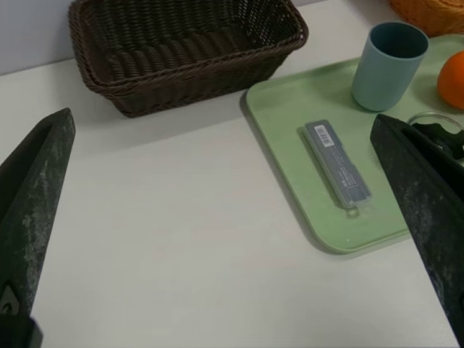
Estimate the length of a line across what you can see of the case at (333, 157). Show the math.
Actual size ≈ 12.0 cm
Edges: (315, 121), (357, 204)
Size in the image = √((357 - 315)² + (204 - 121)²) = 93 px
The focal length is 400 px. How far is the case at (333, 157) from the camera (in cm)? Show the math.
Distance from the camera = focal length × actual size / size in the image = 400 × 12.0 / 93 = 51.6 cm
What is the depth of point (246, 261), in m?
0.439
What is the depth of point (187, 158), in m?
0.527
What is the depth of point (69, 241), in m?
0.465
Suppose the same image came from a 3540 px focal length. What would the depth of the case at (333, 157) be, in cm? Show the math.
Distance from the camera = focal length × actual size / size in the image = 3540 × 12.0 / 93 = 456.8 cm
